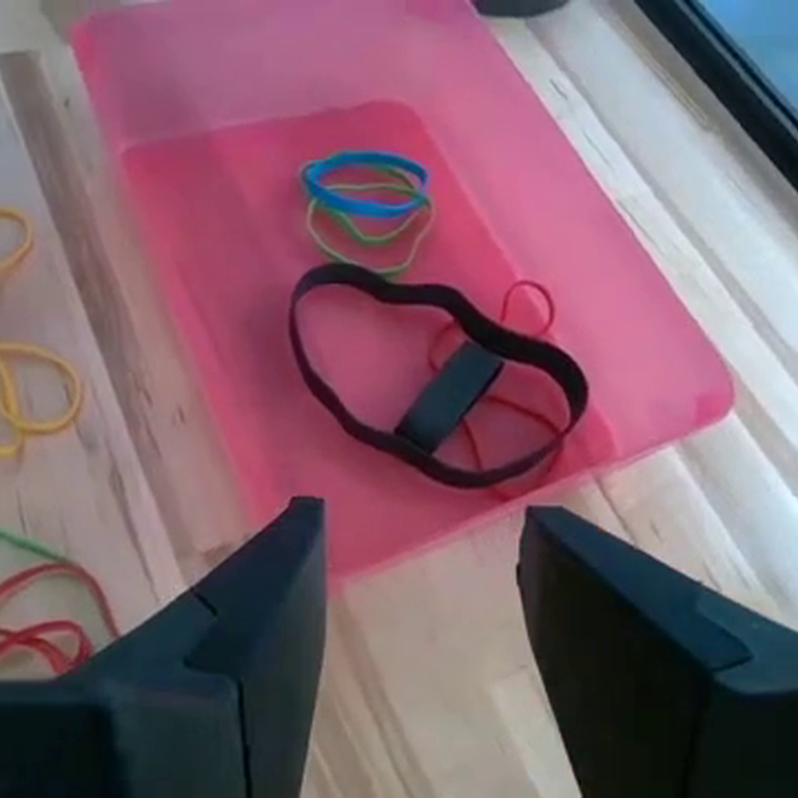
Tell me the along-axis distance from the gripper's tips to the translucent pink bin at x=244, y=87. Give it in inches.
11.4 inches
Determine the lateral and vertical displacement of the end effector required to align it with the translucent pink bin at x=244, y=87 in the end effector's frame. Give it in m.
0.070 meters to the left and 0.076 meters up
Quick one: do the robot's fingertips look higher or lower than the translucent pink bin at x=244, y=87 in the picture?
lower
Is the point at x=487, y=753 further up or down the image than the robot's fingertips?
down
